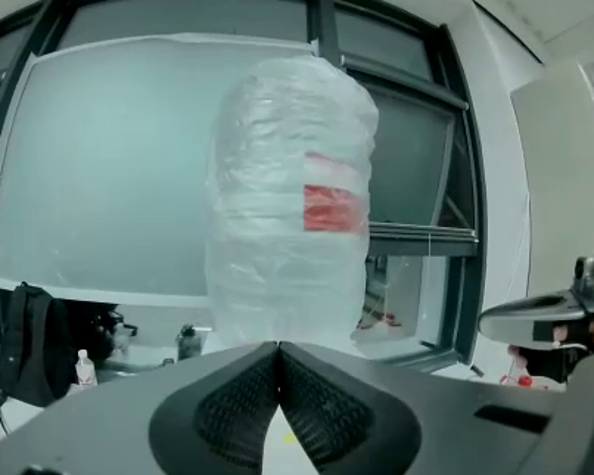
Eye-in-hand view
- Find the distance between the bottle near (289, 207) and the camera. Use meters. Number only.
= 0.258
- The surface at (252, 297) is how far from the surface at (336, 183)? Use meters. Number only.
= 0.178
